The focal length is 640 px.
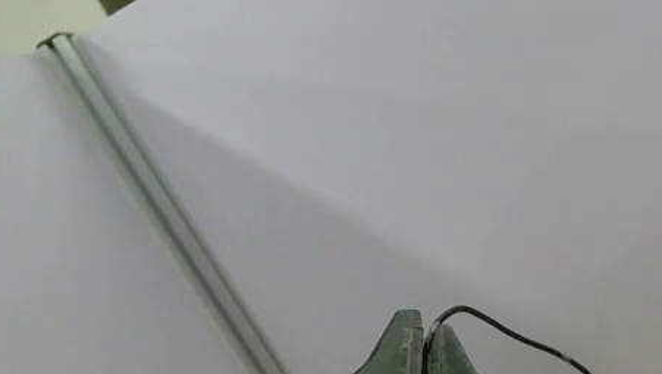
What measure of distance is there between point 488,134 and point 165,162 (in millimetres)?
356

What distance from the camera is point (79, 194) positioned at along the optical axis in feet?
2.21

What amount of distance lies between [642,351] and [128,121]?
2.084 feet

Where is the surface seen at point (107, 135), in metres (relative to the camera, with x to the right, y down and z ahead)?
(-0.235, -0.052, 0.735)

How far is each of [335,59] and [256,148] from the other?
13.0 cm

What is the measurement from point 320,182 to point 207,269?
0.538 feet

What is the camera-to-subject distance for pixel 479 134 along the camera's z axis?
666 mm

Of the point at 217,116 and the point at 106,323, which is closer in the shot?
the point at 106,323

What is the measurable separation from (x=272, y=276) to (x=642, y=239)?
1.379ft

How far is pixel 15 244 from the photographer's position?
587 mm

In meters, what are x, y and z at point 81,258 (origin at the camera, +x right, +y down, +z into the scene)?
(-0.232, 0.070, 0.635)

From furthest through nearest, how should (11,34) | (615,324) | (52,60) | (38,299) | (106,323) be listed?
(11,34) → (52,60) → (615,324) → (106,323) → (38,299)

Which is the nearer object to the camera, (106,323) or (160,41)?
(106,323)

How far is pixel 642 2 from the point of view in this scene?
23.85 inches

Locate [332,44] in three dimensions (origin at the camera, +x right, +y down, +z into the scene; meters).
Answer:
(0.005, -0.145, 0.678)

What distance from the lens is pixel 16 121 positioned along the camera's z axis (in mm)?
657

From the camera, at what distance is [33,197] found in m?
0.63

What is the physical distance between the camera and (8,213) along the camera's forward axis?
596 millimetres

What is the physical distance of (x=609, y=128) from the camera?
0.64m

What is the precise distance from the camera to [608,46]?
62.1cm

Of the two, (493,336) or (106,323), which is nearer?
(106,323)

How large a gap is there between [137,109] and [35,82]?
0.315ft

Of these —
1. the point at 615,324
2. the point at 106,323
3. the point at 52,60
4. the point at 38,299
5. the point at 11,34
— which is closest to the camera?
the point at 38,299
